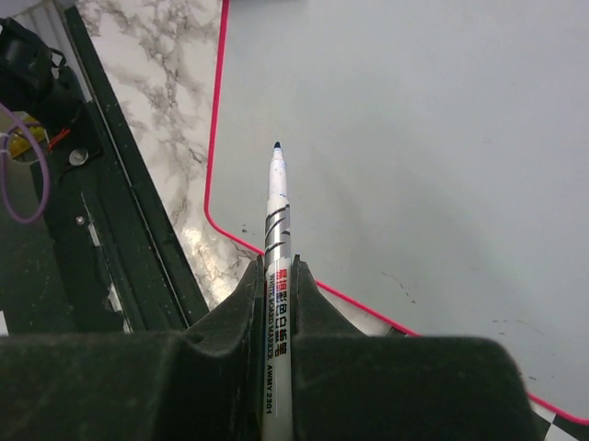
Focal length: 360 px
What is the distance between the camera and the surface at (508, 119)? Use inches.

Around 9.0 inches.

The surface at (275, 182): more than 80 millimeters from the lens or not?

Yes.

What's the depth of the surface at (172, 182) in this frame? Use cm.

Around 49.3 centimeters.

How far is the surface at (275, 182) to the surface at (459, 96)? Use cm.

Around 15.8 centimeters.

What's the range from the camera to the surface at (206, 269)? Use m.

Around 0.443 meters.

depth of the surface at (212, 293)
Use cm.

Around 43.2 centimeters.

